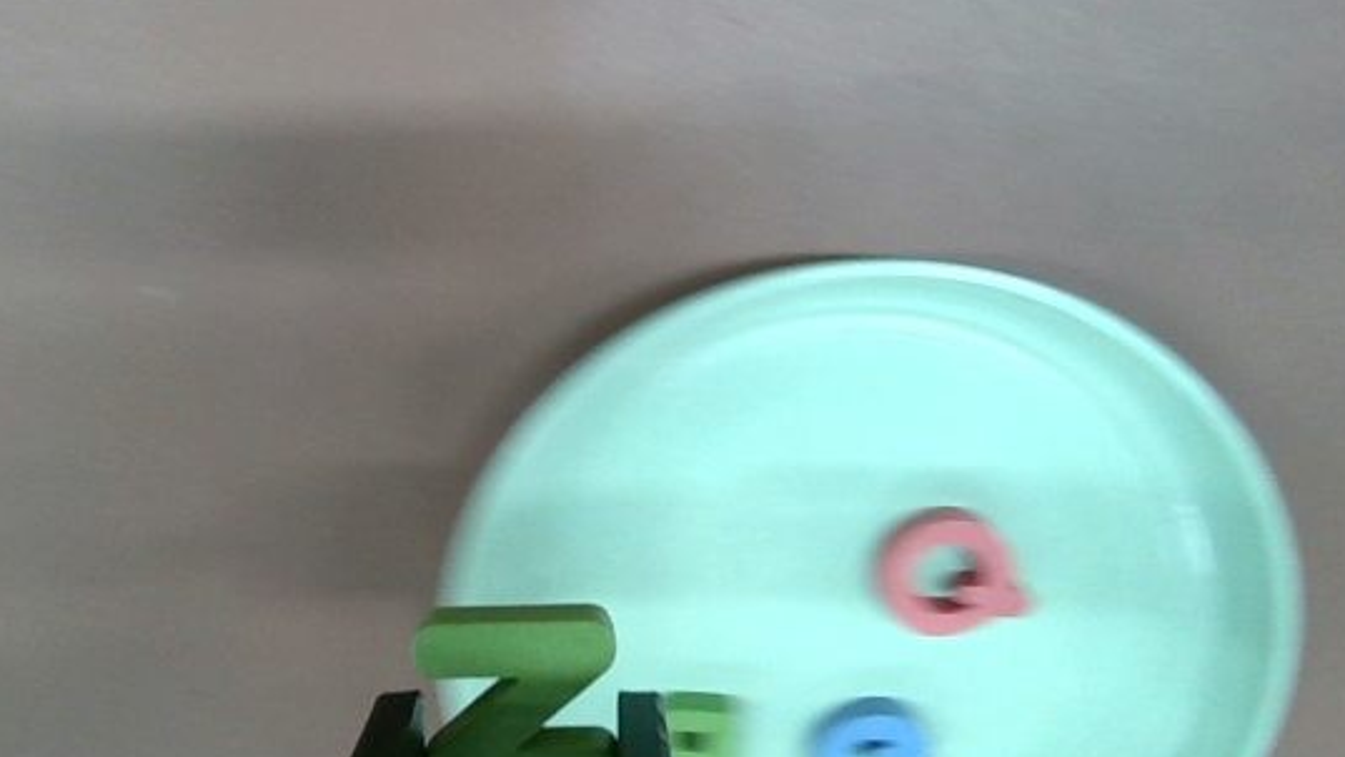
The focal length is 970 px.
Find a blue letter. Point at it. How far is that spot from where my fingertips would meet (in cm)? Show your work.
Where the fingertips would meet: at (517, 743), depth ≈ 16.4 cm
Blue letter: at (875, 748), depth ≈ 25.6 cm
Forward = object depth − fingertip depth = 25.6 − 16.4 = 9.2 cm
Right of the fingertips ≈ 8.9 cm
Down from the fingertips ≈ 3.5 cm
Straight-line distance = √(forward² + right² + down²) = √(9.2² + 8.9² + 3.5²) = 13.3 cm
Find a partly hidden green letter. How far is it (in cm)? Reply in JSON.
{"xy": [700, 738], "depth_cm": 26.1}
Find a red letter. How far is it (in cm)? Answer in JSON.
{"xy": [950, 570], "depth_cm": 24.5}
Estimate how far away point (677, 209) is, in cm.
22.8
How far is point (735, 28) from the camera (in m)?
0.216
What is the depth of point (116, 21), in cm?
22.3
